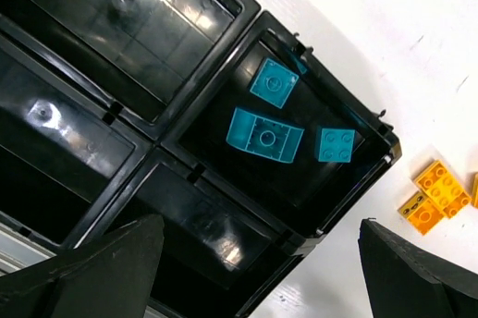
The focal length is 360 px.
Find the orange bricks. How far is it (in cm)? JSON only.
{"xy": [435, 195], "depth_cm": 37.3}
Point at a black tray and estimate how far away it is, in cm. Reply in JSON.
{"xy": [89, 15], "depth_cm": 29.4}
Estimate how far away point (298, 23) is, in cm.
32.0
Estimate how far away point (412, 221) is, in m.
0.384
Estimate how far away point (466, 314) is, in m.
0.067
